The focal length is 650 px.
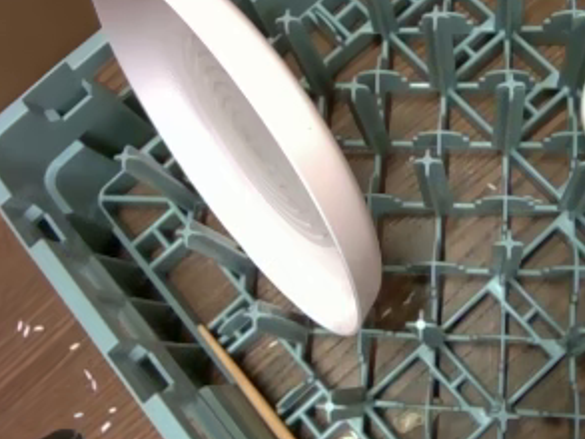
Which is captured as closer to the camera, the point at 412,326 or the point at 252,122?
the point at 252,122

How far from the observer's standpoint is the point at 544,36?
37.0 centimetres

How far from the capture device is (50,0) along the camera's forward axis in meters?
0.43

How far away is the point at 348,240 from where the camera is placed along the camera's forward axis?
0.719ft

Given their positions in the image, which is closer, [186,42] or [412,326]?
[186,42]

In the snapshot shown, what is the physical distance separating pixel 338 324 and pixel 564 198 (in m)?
0.14

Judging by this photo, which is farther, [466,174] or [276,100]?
[466,174]

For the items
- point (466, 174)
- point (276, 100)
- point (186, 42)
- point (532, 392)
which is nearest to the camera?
point (276, 100)

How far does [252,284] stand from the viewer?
39.3cm

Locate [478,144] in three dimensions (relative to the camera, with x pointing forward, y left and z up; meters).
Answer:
(0.366, -0.108, 0.044)

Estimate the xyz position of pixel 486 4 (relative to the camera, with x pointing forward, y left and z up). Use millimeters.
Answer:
(388, -120, 133)

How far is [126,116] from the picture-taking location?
15.57 inches

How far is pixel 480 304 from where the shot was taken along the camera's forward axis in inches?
13.88

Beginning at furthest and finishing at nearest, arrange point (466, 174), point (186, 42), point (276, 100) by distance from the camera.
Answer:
1. point (466, 174)
2. point (186, 42)
3. point (276, 100)

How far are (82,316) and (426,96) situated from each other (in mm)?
227

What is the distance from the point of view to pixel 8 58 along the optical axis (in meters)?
0.45

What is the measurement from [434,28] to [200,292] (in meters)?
0.20

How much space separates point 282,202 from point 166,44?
88 mm

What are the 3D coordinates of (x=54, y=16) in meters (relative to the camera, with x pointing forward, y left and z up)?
(0.437, 0.146, 0.127)

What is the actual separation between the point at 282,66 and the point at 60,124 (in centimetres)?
19.7

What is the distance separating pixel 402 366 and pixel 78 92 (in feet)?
0.75

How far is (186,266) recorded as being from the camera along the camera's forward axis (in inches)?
16.07

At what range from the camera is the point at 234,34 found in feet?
0.69
